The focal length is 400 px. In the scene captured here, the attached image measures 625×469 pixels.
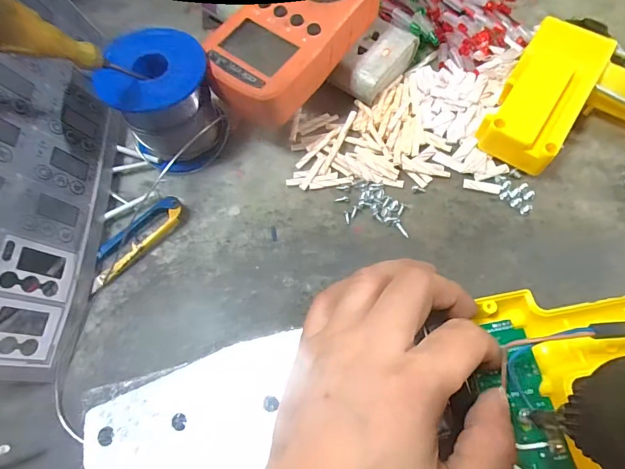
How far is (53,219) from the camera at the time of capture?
0.754 feet

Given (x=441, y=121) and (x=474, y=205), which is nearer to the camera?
(x=474, y=205)

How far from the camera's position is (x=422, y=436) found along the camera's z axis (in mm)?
133

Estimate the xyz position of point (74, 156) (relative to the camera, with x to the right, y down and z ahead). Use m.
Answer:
(-0.151, -0.049, 0.251)

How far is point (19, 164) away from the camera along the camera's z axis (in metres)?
0.221

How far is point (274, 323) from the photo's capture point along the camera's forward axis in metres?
0.235

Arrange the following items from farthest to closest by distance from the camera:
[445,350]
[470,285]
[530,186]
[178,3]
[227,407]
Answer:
[178,3] → [530,186] → [470,285] → [227,407] → [445,350]

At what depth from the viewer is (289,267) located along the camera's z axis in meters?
0.249

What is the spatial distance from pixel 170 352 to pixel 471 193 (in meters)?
0.214

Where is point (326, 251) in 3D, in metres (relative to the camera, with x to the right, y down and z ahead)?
(0.009, 0.011, 0.253)

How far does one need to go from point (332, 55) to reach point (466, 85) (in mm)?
105

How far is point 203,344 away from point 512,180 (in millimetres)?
224

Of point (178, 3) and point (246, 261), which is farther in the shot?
point (178, 3)

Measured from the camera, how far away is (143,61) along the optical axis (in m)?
0.238

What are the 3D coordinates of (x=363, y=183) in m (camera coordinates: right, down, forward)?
(0.034, -0.034, 0.266)

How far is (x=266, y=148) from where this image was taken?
0.289m

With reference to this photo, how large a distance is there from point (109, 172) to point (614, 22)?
410mm

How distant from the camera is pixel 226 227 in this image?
10.32 inches

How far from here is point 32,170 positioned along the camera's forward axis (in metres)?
0.227

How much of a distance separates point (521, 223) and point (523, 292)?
61mm

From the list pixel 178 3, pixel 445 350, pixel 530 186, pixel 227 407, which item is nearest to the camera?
pixel 445 350

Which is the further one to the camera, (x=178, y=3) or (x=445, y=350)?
(x=178, y=3)

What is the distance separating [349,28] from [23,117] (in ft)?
0.675
